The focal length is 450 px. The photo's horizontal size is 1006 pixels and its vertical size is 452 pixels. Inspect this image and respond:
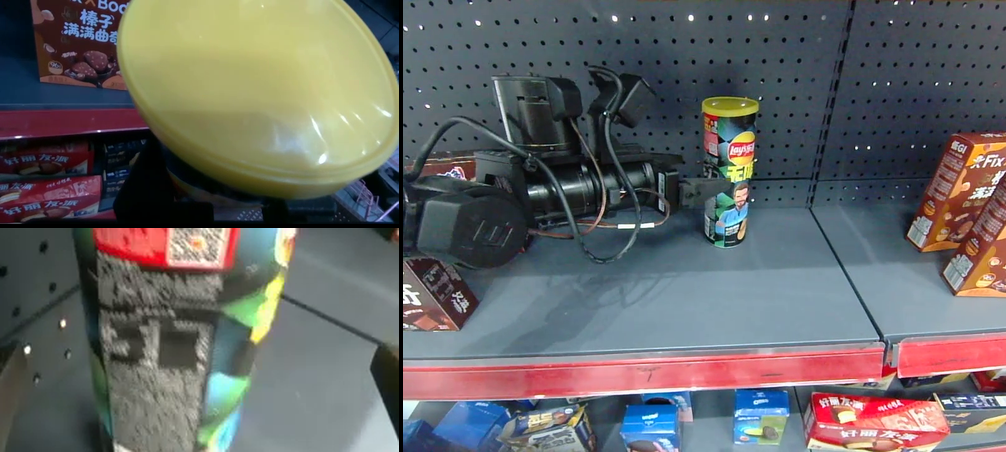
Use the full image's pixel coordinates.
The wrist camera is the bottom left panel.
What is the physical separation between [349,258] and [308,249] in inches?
1.26

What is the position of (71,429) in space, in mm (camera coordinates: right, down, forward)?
(-70, 48, 234)

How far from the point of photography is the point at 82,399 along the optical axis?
9.86 inches

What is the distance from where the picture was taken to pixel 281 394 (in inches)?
10.09

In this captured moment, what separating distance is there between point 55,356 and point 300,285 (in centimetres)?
17.8

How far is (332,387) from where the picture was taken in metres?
0.27

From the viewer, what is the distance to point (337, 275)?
1.141 feet

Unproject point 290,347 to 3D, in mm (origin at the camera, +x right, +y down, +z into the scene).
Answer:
(54, 5, 284)

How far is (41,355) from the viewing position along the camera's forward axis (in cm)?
24.4

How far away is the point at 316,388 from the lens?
263 millimetres

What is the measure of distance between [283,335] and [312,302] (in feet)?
0.14

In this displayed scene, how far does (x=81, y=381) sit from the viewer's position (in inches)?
10.27

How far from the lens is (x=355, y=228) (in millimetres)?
399

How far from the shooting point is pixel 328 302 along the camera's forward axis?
12.67 inches

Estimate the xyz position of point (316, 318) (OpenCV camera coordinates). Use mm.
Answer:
(75, -13, 308)
